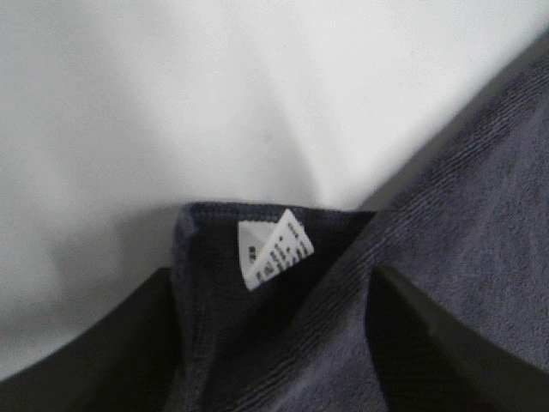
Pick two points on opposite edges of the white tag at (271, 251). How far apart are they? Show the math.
True size ≈ 1.7 cm
Opposite edges: (254, 222), (283, 270)
Size in pixels = √((283 − 254)² + (270 − 222)²) = 56 px
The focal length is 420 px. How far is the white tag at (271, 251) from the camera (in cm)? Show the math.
Distance from the camera = focal length × true size / size in pixels = 420 × 1.7 / 56 = 12.8 cm
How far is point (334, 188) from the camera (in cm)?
15.2
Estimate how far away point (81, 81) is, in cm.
11.0
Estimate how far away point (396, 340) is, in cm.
9.8
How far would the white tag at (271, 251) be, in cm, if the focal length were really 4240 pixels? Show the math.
Distance from the camera = focal length × true size / size in pixels = 4240 × 1.7 / 56 = 128.7 cm
